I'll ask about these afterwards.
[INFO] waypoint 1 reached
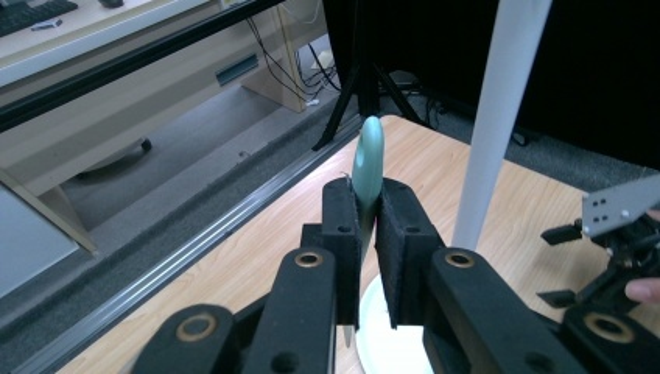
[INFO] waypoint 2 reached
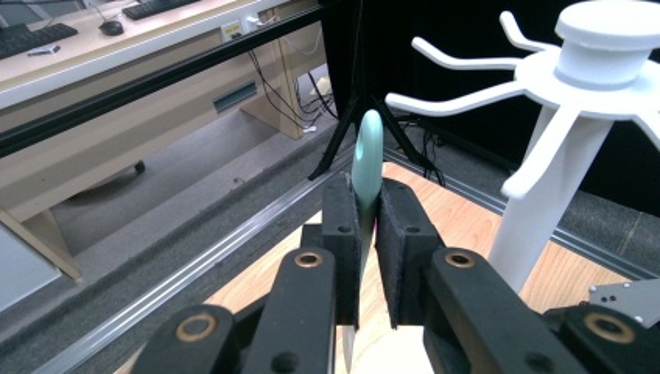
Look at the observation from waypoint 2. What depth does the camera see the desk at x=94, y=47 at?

106 centimetres.

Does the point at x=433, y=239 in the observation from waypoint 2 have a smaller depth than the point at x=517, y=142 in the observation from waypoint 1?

Yes.

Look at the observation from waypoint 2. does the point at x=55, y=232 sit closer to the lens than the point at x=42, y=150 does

No.

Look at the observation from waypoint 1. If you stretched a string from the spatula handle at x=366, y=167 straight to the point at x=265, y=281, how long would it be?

44 centimetres.

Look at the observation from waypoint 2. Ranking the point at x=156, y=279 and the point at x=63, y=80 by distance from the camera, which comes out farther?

The point at x=156, y=279.

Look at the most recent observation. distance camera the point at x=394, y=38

145 centimetres.

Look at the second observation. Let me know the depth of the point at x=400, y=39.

143 centimetres.

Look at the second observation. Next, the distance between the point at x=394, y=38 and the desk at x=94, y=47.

112 centimetres.

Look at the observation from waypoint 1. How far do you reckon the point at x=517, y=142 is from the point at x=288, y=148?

105 centimetres.

